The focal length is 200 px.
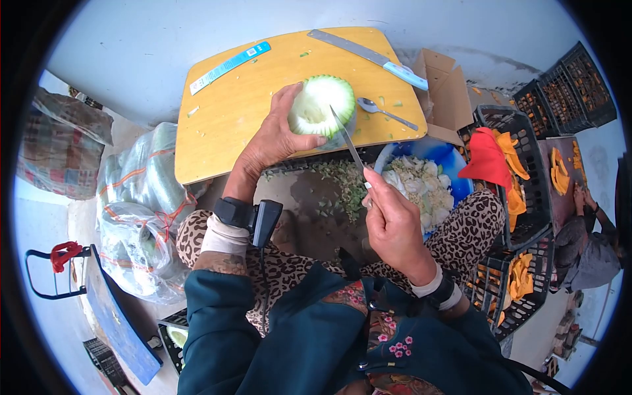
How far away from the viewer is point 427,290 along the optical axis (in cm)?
24.2

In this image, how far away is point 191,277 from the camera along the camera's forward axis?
0.218m

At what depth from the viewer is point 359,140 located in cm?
38.8

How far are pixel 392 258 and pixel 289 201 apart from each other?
1.615 ft

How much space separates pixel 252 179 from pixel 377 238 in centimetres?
18.3

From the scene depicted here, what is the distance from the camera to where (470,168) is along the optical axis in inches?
20.37

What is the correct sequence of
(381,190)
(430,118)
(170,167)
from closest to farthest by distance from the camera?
(381,190) → (170,167) → (430,118)

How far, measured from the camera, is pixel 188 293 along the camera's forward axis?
205 millimetres

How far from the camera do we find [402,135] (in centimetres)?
38.6

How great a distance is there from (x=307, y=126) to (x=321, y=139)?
3.6cm

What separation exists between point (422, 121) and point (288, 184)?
470 mm

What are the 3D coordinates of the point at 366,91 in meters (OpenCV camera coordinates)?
(0.095, -0.248, 0.391)

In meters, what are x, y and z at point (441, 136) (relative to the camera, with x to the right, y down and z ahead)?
(0.324, -0.185, 0.468)

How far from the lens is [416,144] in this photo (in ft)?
1.973

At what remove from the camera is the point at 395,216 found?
0.219 meters

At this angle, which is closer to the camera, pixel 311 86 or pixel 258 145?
pixel 258 145

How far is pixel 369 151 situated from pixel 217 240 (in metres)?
0.504

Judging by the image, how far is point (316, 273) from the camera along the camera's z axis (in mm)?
374

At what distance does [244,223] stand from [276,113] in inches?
6.42

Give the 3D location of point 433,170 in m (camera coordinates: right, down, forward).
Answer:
(0.383, -0.117, 0.626)

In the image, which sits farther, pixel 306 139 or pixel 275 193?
pixel 275 193

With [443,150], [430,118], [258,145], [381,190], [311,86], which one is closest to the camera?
[381,190]
